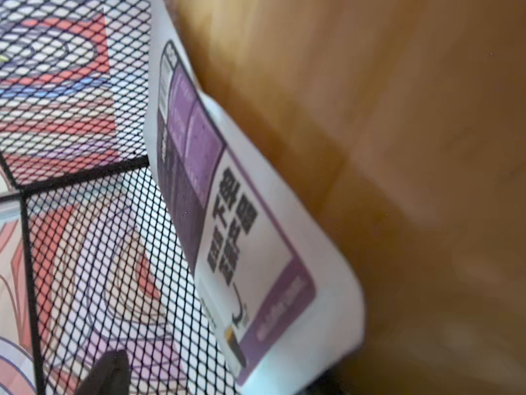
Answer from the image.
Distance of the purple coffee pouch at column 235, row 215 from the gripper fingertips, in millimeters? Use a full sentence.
The distance from the fingertips to the purple coffee pouch at column 235, row 215 is 42 mm.

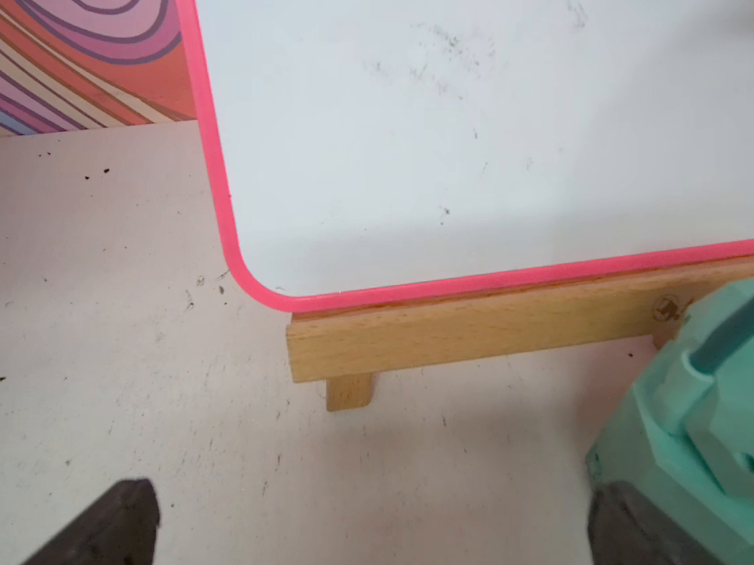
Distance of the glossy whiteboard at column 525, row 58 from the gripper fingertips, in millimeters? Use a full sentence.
The distance from the fingertips to the glossy whiteboard at column 525, row 58 is 143 mm.

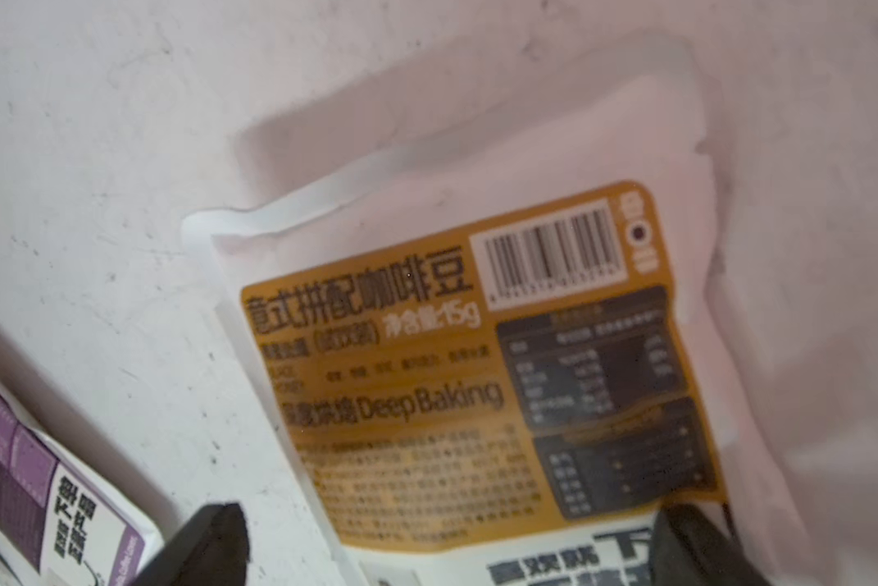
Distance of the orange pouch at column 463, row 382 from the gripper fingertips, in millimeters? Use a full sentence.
The distance from the fingertips to the orange pouch at column 463, row 382 is 24 mm.

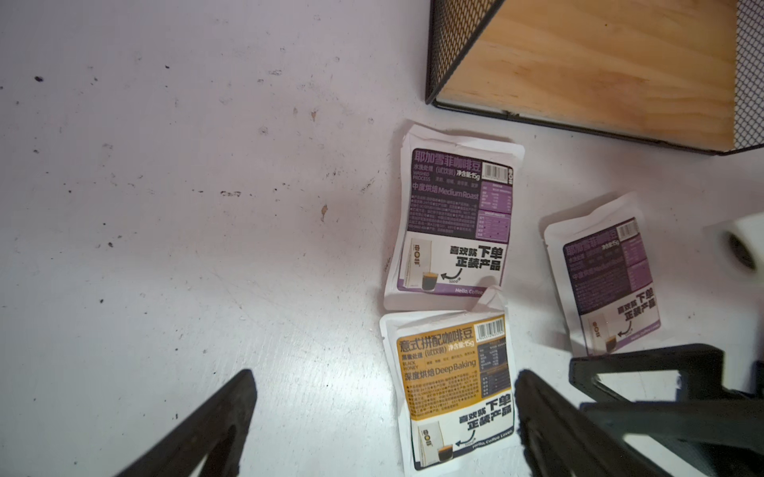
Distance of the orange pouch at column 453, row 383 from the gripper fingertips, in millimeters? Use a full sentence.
The distance from the fingertips to the orange pouch at column 453, row 383 is 110 mm.

